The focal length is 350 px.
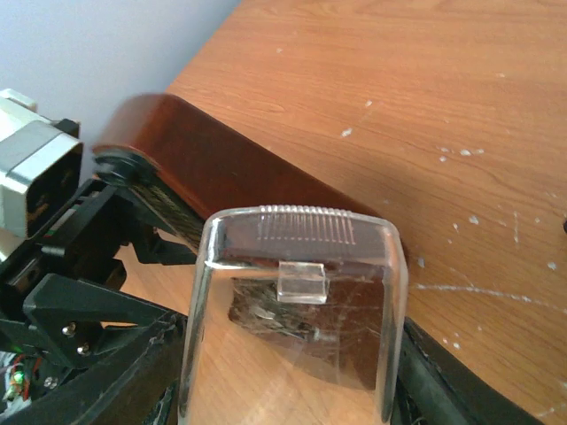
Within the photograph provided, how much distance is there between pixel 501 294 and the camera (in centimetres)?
21.2

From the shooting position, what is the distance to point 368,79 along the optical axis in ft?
1.215

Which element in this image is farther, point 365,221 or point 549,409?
point 549,409

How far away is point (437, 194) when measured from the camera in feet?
0.874

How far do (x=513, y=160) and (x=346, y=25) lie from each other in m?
0.292

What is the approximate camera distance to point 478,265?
22.7 cm

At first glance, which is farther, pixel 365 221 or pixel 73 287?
pixel 73 287

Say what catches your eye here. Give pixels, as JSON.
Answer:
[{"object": "clear cover", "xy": [297, 309]}]

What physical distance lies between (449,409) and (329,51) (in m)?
0.445

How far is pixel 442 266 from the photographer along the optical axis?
0.238 metres

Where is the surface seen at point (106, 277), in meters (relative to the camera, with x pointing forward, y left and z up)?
(0.224, 0.115, -0.043)

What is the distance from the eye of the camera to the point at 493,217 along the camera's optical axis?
0.237 m

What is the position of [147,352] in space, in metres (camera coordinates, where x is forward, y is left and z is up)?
(0.067, 0.026, -0.027)

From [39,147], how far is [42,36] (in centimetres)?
54.3

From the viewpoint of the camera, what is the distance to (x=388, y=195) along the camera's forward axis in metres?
0.289

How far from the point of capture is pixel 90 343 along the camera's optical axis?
19.5cm

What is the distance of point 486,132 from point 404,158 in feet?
0.211

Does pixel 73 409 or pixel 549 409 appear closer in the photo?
pixel 73 409
